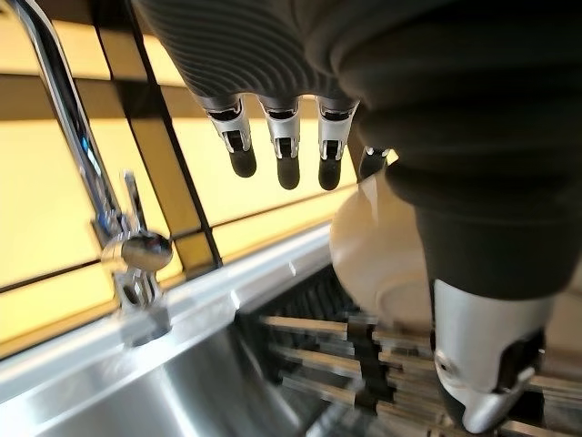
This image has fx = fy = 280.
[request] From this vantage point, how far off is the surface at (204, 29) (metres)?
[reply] 0.070
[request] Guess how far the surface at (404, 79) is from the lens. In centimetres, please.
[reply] 5.2
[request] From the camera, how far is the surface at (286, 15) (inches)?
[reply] 2.4
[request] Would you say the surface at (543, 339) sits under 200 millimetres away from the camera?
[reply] yes
